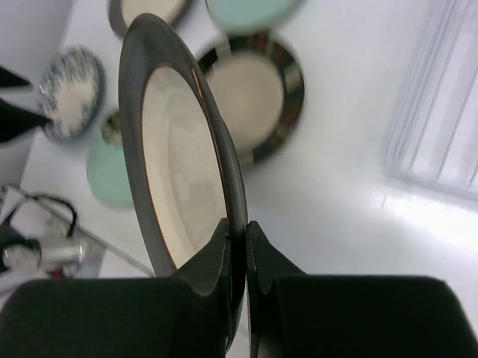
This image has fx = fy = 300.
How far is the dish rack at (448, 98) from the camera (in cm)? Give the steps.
True size ≈ 21.1 cm
Edges: (430, 16), (430, 187)
Apparent size = 187 − 16 = 171 px
Depth = focal length × true size ÷ apparent size = 300 × 21.1 ÷ 171 = 37.0 cm
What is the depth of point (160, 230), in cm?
25.5
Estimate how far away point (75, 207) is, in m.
0.627
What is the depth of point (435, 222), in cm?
33.1
